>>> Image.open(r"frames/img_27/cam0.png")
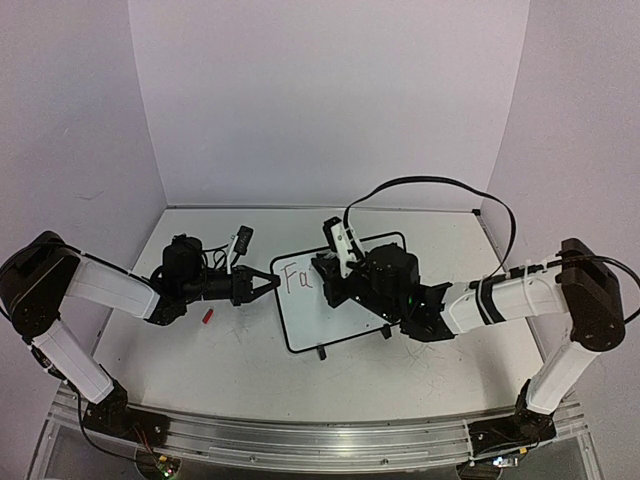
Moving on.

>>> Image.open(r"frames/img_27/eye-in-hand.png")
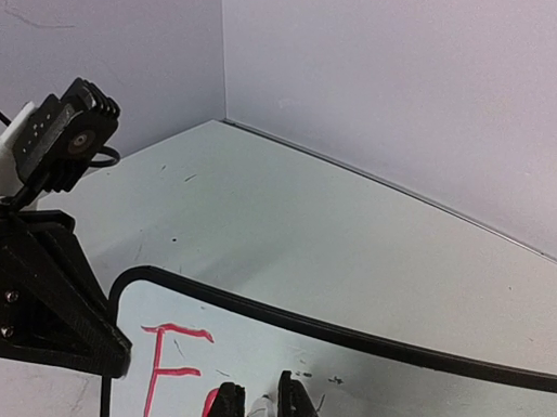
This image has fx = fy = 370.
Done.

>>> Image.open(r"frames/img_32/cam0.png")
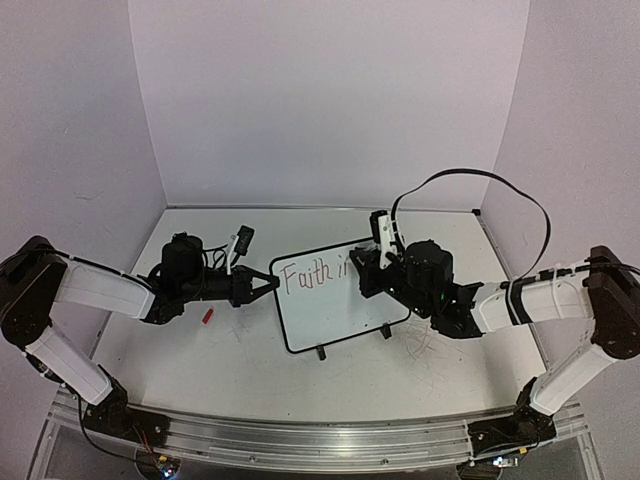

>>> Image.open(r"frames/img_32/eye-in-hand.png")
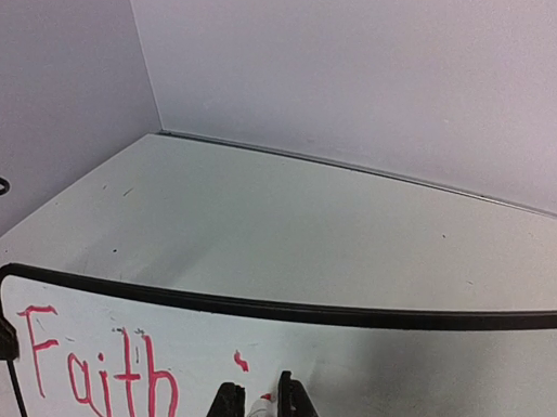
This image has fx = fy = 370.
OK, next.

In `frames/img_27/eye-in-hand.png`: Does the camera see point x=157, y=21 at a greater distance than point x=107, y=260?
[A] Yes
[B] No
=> A
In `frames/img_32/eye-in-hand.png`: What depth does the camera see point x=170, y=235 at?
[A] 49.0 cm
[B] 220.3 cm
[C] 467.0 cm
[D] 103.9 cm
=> A
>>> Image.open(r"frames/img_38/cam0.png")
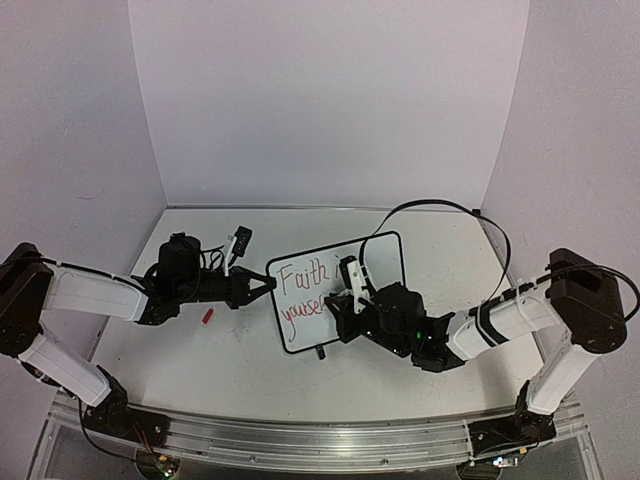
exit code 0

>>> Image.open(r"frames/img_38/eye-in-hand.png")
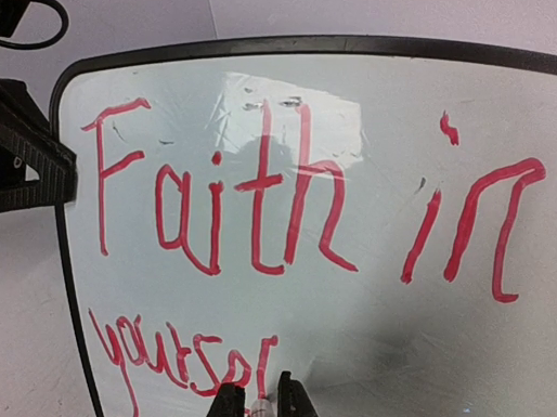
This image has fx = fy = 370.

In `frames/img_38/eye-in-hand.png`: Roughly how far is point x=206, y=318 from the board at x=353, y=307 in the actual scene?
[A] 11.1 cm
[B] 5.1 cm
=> B
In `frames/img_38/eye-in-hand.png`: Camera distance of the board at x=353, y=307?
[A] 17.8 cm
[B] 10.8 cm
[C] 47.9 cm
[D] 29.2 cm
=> B
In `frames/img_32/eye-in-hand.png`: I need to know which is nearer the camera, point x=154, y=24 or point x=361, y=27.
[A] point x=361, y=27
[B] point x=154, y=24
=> A
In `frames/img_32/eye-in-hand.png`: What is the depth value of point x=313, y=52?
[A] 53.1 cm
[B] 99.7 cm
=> A
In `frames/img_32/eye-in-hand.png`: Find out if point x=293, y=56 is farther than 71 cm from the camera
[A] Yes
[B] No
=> B
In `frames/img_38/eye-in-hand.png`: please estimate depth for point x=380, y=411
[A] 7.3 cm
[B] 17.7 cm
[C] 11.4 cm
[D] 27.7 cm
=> C
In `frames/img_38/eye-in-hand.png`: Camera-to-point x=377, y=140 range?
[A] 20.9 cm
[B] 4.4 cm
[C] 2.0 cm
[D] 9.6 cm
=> D
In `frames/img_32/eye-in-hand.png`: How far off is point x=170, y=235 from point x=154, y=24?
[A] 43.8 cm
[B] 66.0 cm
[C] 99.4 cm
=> A
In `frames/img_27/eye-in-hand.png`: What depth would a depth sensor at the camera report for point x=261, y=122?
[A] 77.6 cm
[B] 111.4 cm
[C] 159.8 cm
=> A
